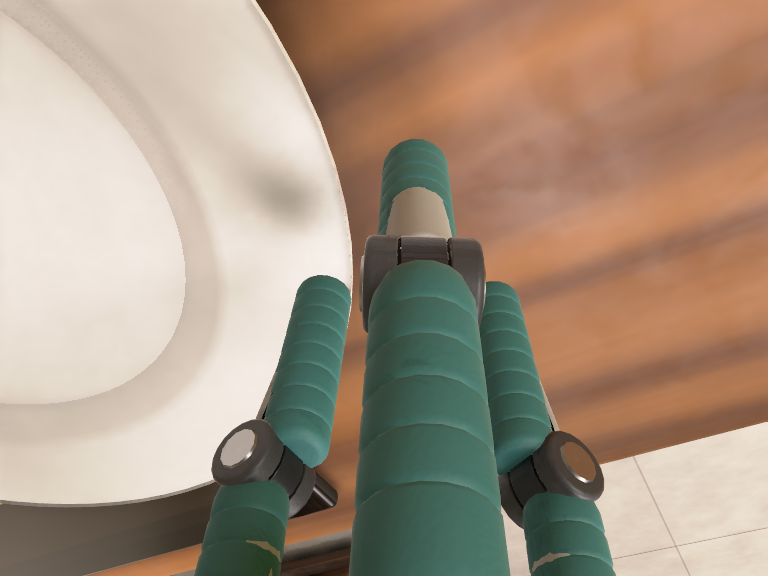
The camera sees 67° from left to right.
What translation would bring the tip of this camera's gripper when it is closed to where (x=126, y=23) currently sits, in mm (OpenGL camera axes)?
(-64, 60, -1)

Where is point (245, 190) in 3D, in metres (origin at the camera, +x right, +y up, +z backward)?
(-0.038, 0.027, -0.158)

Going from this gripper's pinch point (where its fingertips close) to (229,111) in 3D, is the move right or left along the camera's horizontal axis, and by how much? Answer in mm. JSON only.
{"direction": "left", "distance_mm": 44}

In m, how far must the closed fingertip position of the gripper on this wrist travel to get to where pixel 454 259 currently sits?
0.06

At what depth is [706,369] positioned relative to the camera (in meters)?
0.23

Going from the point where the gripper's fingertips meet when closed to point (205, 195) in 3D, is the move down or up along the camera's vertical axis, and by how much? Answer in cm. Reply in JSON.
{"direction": "up", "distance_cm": 2.6}

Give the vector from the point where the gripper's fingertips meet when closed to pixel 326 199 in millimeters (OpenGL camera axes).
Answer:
(-21, 24, -26)

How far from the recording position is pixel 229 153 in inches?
5.95

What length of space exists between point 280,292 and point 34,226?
8.0cm

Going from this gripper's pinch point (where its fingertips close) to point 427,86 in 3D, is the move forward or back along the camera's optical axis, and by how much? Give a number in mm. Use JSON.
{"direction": "forward", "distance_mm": 34}

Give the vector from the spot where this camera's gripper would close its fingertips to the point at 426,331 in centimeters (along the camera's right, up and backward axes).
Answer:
(-0.1, -0.4, 6.7)

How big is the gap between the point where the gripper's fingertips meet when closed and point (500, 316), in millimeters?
22

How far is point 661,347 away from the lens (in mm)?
226

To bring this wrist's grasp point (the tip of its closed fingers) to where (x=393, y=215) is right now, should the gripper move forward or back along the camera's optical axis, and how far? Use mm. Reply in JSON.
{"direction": "back", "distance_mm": 35}

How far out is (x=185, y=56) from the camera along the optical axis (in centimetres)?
13.5

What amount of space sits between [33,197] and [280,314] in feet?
0.27

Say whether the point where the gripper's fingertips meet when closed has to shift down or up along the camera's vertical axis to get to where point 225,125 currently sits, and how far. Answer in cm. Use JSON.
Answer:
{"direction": "up", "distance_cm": 4.1}

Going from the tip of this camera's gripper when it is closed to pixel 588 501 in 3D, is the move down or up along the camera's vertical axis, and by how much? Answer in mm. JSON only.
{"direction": "down", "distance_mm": 37}

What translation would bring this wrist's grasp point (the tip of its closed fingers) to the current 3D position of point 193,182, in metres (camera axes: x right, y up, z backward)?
(-0.058, 0.029, -0.028)

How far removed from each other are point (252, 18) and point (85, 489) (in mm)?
219
